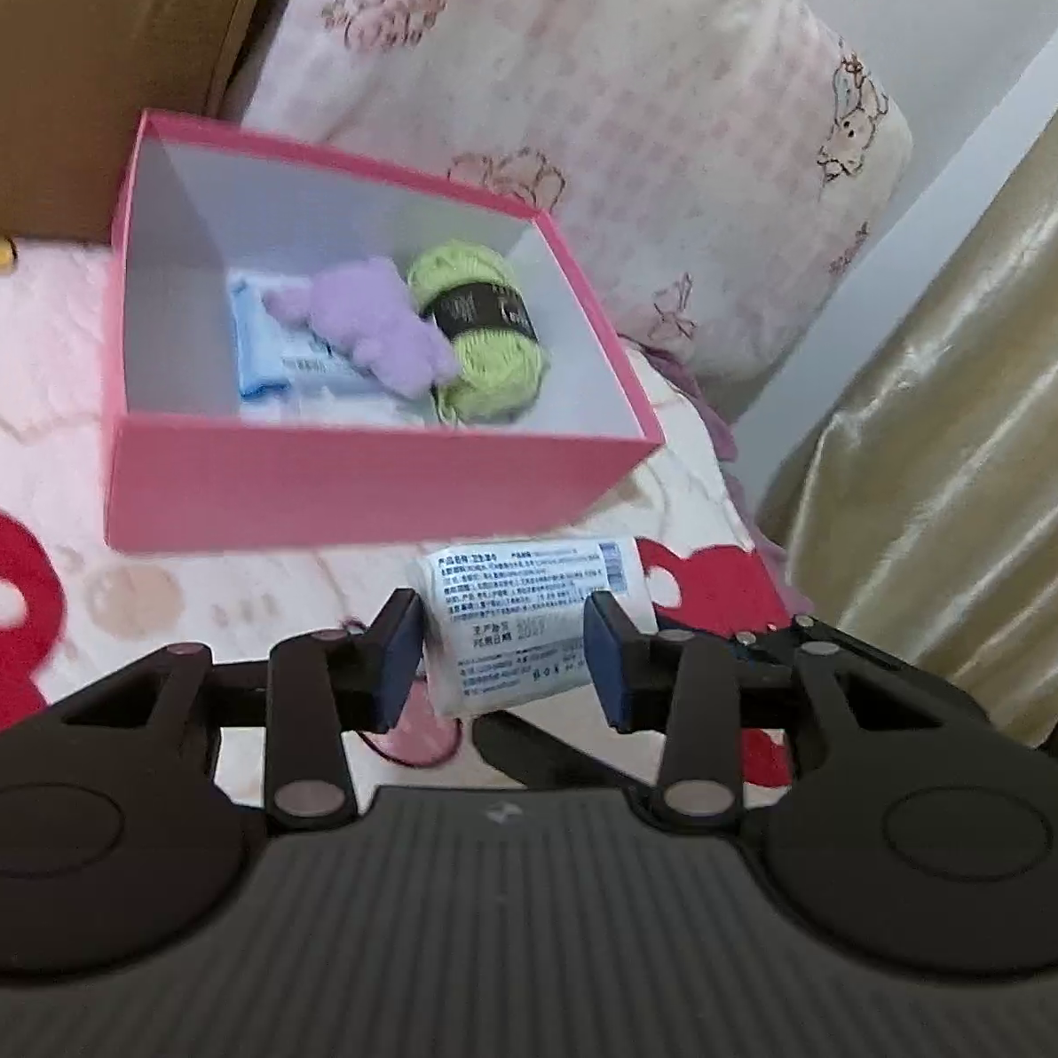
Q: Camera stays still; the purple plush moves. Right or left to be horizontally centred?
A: right
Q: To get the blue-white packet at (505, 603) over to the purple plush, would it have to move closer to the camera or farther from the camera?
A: farther
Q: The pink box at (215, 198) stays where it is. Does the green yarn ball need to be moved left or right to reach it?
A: left
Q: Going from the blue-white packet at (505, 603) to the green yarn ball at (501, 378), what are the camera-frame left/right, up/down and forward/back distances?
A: left by 0.0 in, then up by 3.3 in, then forward by 10.2 in
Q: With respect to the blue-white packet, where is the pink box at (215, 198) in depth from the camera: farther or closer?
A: farther
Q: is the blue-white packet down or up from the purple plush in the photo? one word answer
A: down
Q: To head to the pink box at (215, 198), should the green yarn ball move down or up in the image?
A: up
